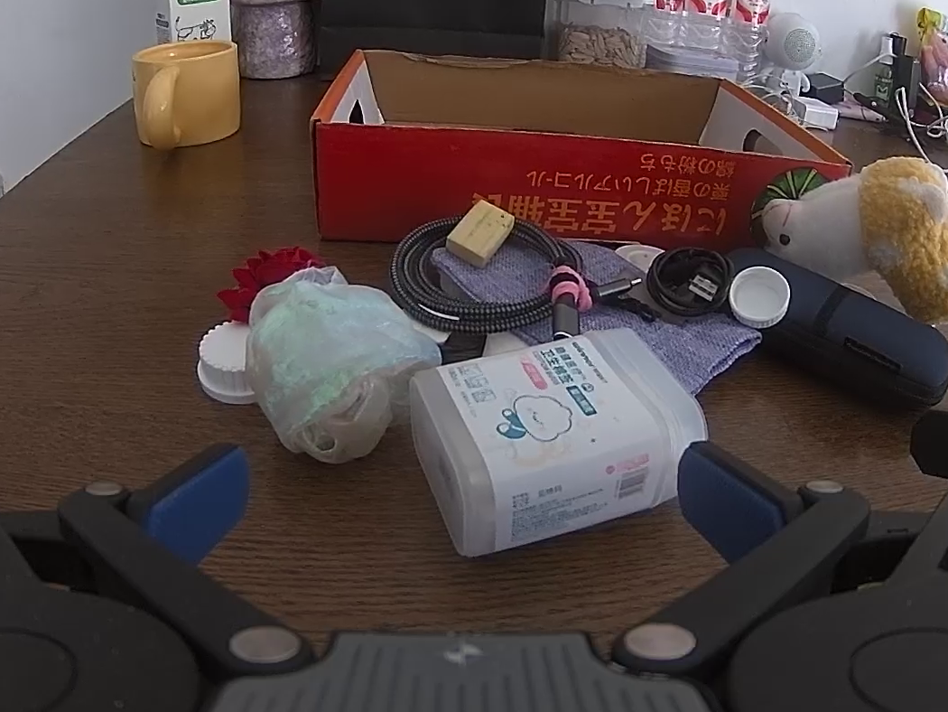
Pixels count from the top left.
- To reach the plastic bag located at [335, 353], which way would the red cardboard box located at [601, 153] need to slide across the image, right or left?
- Left.
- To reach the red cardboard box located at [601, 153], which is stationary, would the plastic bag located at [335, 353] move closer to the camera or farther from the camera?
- Farther.
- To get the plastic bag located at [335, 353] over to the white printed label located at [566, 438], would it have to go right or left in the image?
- Right.
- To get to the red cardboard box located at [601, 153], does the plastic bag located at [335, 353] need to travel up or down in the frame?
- Up.
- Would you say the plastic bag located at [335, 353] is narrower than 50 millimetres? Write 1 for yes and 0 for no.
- 0
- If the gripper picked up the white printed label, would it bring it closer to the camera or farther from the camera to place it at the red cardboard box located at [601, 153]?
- Farther.
